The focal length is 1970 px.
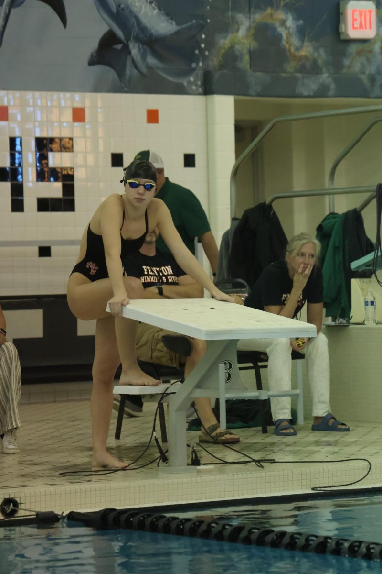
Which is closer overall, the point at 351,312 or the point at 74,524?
the point at 74,524

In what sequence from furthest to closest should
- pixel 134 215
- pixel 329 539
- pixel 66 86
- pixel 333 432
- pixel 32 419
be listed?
pixel 66 86 → pixel 32 419 → pixel 333 432 → pixel 134 215 → pixel 329 539

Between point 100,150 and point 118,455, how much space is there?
6993 mm

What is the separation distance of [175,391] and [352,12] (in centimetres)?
973

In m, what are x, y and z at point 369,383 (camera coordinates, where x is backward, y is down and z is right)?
(-12.95, 0.64, 1.18)

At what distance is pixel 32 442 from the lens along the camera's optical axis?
1192 cm

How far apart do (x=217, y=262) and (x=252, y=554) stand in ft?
23.7

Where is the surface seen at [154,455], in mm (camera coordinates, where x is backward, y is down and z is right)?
(-10781, 921, -200)

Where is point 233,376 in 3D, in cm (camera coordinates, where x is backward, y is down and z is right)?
(-937, 43, 20)

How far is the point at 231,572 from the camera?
693cm

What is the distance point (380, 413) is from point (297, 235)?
4.60 feet

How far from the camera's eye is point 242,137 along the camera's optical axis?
2303 cm

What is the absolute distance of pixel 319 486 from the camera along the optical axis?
9547 millimetres

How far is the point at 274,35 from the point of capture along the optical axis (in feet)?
60.6

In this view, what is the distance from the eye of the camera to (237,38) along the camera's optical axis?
1822cm

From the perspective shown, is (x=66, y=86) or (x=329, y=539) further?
(x=66, y=86)

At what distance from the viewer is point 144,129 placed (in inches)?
701

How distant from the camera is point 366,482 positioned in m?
9.70

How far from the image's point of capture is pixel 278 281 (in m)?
12.4

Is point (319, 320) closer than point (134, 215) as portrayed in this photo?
No

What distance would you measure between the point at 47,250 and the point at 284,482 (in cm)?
796

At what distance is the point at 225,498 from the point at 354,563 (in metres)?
2.09

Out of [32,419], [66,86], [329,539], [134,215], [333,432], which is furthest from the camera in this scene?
[66,86]
